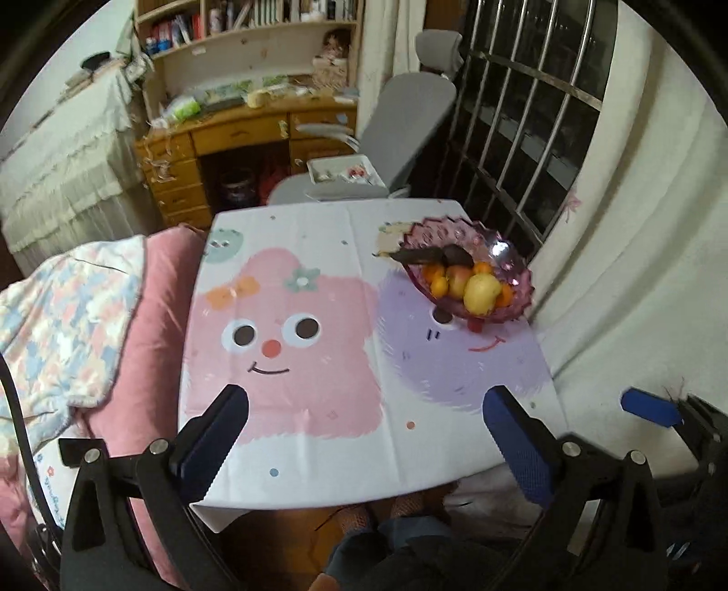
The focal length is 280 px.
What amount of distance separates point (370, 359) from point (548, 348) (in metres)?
0.350

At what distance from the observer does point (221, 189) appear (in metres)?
1.460

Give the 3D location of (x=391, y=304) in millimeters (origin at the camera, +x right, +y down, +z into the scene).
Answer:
(52, -8, 516)

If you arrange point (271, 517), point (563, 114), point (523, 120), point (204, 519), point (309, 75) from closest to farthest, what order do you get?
point (204, 519), point (563, 114), point (523, 120), point (271, 517), point (309, 75)

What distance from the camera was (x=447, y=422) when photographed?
39.8 centimetres

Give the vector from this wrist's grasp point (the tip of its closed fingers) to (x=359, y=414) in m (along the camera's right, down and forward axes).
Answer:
(-0.004, 0.123, 0.269)

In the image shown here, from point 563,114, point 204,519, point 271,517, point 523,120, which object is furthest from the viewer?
point 271,517

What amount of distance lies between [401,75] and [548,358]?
3.487ft

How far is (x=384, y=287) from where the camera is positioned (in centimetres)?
53.7

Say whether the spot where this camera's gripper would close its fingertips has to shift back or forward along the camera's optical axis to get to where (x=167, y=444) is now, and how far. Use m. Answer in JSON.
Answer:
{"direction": "back", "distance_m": 0.064}

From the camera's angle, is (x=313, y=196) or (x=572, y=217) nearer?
(x=572, y=217)

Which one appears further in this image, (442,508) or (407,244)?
(442,508)

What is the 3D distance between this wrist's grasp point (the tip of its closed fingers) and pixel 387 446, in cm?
29.7

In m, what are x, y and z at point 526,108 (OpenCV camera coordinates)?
(0.416, -0.508, 0.483)

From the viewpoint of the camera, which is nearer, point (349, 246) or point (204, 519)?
point (204, 519)

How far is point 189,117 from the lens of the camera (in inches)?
39.44

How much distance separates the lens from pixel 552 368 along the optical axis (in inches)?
17.40

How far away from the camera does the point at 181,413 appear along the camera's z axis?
36.7 centimetres

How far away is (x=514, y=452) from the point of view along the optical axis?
3.18 inches

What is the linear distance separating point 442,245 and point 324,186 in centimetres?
34.2

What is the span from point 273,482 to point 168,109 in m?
1.818

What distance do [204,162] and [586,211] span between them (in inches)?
63.61

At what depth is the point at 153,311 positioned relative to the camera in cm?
61.1

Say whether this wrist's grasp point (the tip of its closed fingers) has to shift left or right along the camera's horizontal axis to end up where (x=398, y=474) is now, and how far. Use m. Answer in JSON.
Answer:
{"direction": "right", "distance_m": 0.051}

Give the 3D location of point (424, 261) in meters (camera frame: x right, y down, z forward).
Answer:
(0.107, -0.083, 0.475)

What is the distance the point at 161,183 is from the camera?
3.644 feet

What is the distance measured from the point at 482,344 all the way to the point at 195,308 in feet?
1.798
